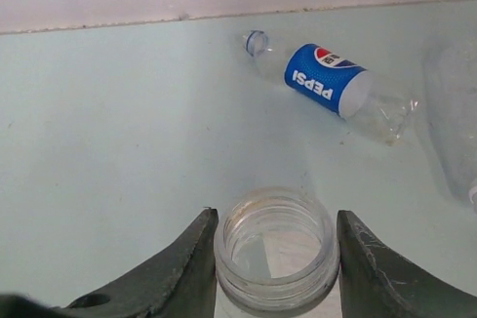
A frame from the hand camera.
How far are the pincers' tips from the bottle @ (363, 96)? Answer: That's about 30.1 cm.
